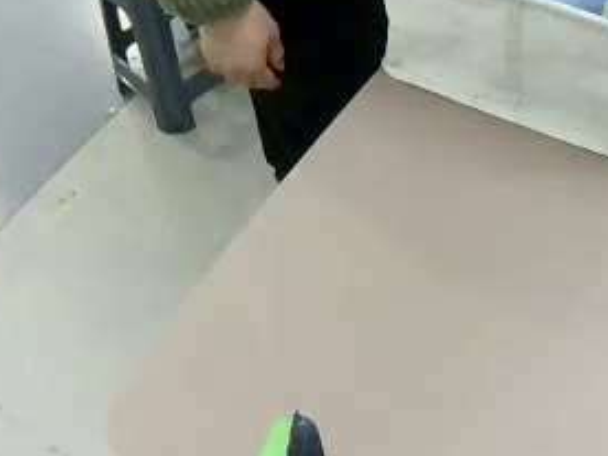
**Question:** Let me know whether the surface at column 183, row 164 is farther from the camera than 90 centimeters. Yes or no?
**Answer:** Yes

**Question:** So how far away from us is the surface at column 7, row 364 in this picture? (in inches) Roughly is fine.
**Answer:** 65 inches

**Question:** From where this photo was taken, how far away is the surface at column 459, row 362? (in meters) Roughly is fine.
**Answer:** 0.56 meters

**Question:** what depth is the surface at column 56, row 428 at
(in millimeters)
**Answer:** 1538 millimeters

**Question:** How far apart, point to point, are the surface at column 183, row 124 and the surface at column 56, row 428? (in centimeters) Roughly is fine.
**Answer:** 82 centimeters

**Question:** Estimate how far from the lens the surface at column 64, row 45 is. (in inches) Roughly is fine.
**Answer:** 89 inches

